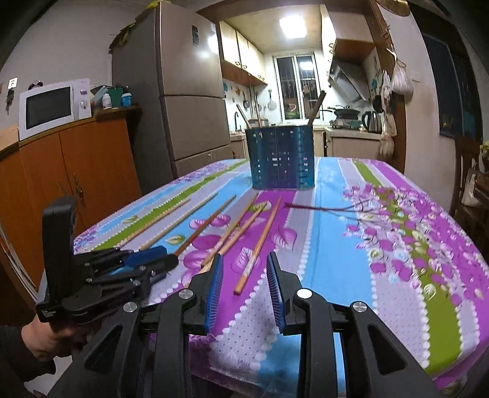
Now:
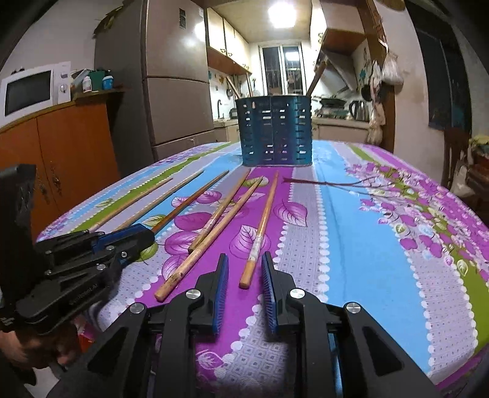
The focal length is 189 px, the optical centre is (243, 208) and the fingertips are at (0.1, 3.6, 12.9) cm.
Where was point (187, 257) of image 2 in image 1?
[200, 270]
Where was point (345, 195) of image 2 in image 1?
[334, 220]
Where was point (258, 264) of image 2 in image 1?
[249, 279]
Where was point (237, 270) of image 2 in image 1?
[234, 281]
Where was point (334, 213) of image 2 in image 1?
[318, 238]
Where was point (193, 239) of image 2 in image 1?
[205, 257]
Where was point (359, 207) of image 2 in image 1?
[343, 233]
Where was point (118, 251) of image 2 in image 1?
[148, 270]
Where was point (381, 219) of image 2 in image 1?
[360, 244]
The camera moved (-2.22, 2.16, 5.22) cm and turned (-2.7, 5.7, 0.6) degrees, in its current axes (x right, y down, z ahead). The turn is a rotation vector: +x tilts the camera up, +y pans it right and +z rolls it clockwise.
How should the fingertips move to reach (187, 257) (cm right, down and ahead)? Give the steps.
In image 1: (200, 270)
Lens distortion: small
With the camera's turn undone = (200, 270) rotated by (2.7, -5.7, -0.6) degrees = (181, 262)
Shift in x = 181 - 187 = -6 px, too small to triangulate
Depth by eye ~ 14.8 cm
Right of the camera ~ -4.6 cm
Down from the camera ~ 4.0 cm
From the fingertips = (right, down, depth) - fingertips = (-4.6, 4.0, 14.8) - (0.1, 3.6, 12.9) = (-4.7, 0.4, 1.9) cm
Between the fingers? no
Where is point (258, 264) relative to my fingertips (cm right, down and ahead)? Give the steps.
In image 1: (249, 279)
Lens distortion: small
With the camera's turn undone = (249, 279) rotated by (2.7, -5.7, -0.6) degrees = (231, 269)
Shift in x = 231 - 258 = -27 px
Pixels from centre = 231 - 243 = -12 px
Depth = (focal length * move right - pixels from centre * move ahead) / shift = (189 * (-2.22) - (-12) * 5.22) / (-27) = (-419.58 - (-62.64)) / (-27) = -356.94 / (-27) = 13.2 cm
Right of the camera = (x - centre x) * depth / focal length = (258 - 243) * 13.2 / 189 = 1.0 cm
Down from the camera = (y - centre y) * depth / focal length = (264 - 208) * 13.2 / 189 = 3.9 cm
From the fingertips = (right, down, depth) - fingertips = (1.0, 3.9, 13.2) - (0.1, 3.6, 12.9) = (0.9, 0.3, 0.3) cm
Between the fingers? yes
